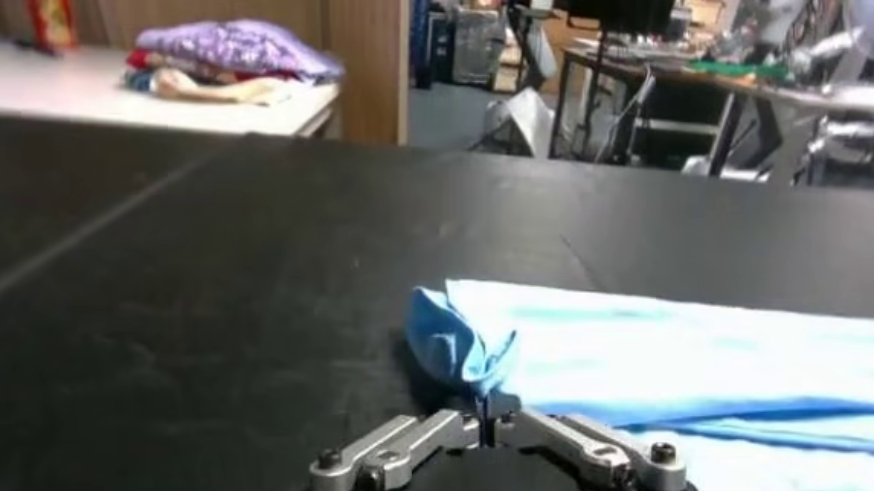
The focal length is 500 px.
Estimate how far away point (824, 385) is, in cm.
25.9
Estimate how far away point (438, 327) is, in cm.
26.1
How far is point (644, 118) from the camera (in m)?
3.709
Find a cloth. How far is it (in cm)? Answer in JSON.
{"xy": [244, 46], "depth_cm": 71.6}
